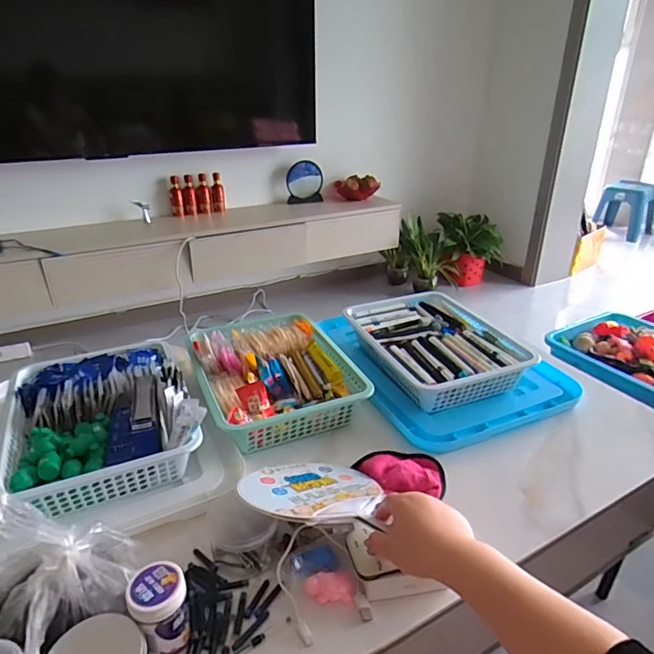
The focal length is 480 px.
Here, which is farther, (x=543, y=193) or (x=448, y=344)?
(x=543, y=193)

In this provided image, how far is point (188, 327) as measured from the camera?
6.728ft

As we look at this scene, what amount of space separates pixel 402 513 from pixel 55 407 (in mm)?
545

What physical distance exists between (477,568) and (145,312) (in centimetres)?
187.8

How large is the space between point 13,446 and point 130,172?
4.733 ft

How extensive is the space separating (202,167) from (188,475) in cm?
159.7

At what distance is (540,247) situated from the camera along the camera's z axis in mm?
2555

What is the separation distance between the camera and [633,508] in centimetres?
116.2

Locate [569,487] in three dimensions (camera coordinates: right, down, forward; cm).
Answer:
(35.0, 23.3, 69.8)

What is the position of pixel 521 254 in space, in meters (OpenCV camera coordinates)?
(1.042, -0.386, 2.586)

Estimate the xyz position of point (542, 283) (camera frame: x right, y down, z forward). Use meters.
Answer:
(1.213, -0.245, 2.718)

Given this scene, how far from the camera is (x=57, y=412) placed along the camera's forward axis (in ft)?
2.374

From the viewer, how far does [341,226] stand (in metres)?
2.178

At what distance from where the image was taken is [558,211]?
95.60 inches

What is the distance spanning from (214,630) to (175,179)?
1.787m

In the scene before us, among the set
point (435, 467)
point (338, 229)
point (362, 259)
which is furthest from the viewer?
point (362, 259)

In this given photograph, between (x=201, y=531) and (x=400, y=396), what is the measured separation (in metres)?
0.415

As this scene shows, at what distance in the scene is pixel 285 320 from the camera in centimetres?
103.3

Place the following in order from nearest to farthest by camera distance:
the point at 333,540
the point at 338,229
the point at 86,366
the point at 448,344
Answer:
the point at 333,540, the point at 86,366, the point at 448,344, the point at 338,229

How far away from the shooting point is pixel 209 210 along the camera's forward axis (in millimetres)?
2068

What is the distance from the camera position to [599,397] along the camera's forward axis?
37.11 inches

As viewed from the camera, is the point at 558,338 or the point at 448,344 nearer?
the point at 448,344

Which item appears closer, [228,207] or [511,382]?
[511,382]
